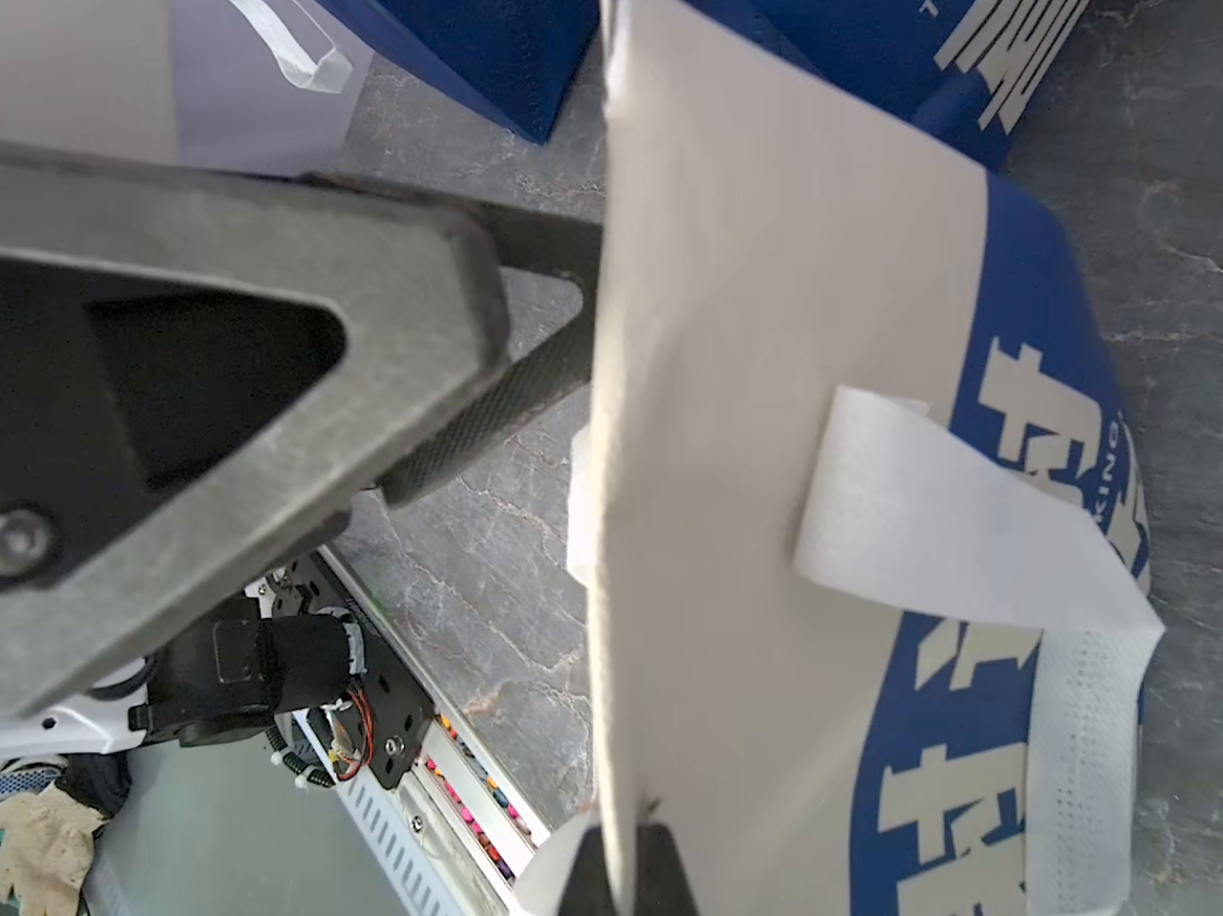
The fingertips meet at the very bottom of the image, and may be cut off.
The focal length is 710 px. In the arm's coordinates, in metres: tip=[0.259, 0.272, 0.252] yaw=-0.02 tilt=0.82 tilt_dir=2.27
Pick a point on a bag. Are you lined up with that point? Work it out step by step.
Bag: pixel (859, 518)
Going straight down, the gripper lands at: (959, 670)
Gap right in the picture ≈ 0.025 m, ignoring height (the point only appears left of the landing spot because of the viewpoint)
Gap up in the picture ≈ 0.046 m
Picture right, in the arm's axes = (cos(yaw), sin(yaw)) = (cos(-0.02), sin(-0.02)) = (1.000, -0.020)
Picture up, in the arm's axes = (-sin(yaw), cos(yaw)) = (0.020, 1.000)
Move = gap right · picture right + gap up · picture up = 0.025 · (1.000, -0.020) + 0.046 · (0.020, 1.000) = (0.026, 0.045) m
Goal = tip + move = (0.259, 0.272) + (0.026, 0.045) = (0.285, 0.317) m
Distance to move = √(0.026² + 0.045²) = 0.052 m
Lined up (within 0.02 m)? 0.052 ≥ 0.02, so no
